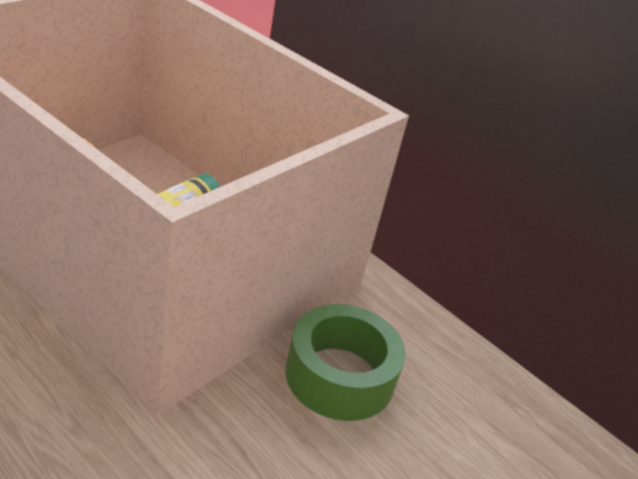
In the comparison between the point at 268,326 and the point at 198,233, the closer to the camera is the point at 198,233.
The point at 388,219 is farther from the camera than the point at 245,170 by 24.6 cm.
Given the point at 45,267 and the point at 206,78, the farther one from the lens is the point at 206,78.
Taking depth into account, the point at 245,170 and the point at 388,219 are 31.9 cm apart.
